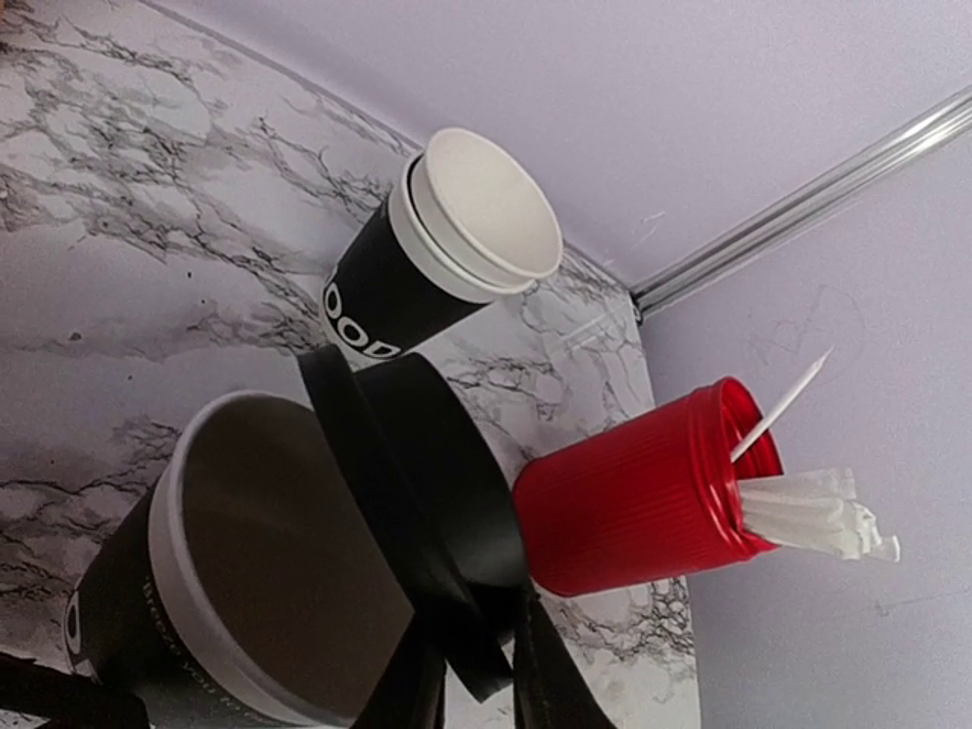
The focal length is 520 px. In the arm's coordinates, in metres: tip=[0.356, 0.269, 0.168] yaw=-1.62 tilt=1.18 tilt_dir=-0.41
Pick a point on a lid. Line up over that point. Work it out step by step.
Lid: pixel (419, 561)
Where the gripper would land: (478, 625)
Offset right in the picture ≈ -0.023 m
Offset up in the picture ≈ 0.008 m
Picture right, in the arm's axes = (cos(yaw), sin(yaw)) = (cos(-1.62), sin(-1.62)) = (-0.049, -0.999)
Picture up, in the arm's axes = (-sin(yaw), cos(yaw)) = (0.999, -0.049)
Move = offset right × picture right + offset up × picture up = -0.023 × (-0.049, -0.999) + 0.008 × (0.999, -0.049) = (0.009, 0.023) m
Goal = tip + move = (0.356, 0.269) + (0.009, 0.023) = (0.365, 0.292) m
Distance to move = √(0.009² + 0.023²) = 0.025 m
Lined up before moving (within 0.02 m)? 0.025 ≥ 0.02, so no
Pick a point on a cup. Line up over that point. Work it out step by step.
Cup: pixel (463, 234)
Where the gripper would land: (478, 625)
Offset right in the picture ≈ 0.022 m, ignoring height (the point only appears left of the landing spot because of the viewpoint)
Offset up in the picture ≈ 0.150 m
Picture right, in the arm's axes = (cos(yaw), sin(yaw)) = (cos(-1.62), sin(-1.62)) = (-0.049, -0.999)
Picture up, in the arm's axes = (-sin(yaw), cos(yaw)) = (0.999, -0.049)
Move = offset right × picture right + offset up × picture up = 0.022 × (-0.049, -0.999) + 0.150 × (0.999, -0.049) = (0.149, -0.029) m
Goal = tip + move = (0.356, 0.269) + (0.149, -0.029) = (0.505, 0.240) m
Distance to move = √(0.149² + (-0.029)²) = 0.152 m
Lined up before moving (within 0.02 m)? 0.152 ≥ 0.02, so no
